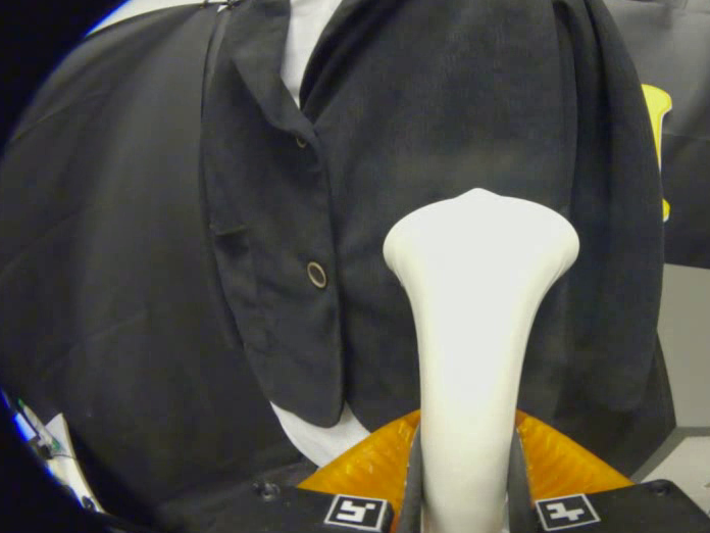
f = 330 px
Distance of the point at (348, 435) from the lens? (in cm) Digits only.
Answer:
32.9
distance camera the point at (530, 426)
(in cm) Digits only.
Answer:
10.1
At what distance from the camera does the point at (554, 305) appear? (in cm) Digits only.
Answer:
17.6
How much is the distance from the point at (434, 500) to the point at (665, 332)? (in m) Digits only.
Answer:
0.271
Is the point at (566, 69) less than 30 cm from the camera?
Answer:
Yes.
